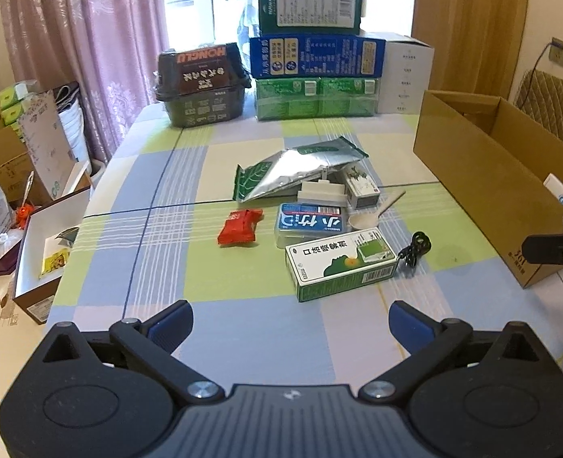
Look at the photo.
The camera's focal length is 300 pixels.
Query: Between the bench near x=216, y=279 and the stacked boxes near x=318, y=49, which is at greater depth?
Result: the stacked boxes
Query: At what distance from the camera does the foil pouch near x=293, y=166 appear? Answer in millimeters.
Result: 407 mm
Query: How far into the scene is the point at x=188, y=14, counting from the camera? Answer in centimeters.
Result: 130.5 cm
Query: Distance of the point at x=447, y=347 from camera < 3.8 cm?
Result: no
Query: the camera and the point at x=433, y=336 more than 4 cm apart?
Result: yes
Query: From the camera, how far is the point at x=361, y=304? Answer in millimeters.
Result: 309 mm
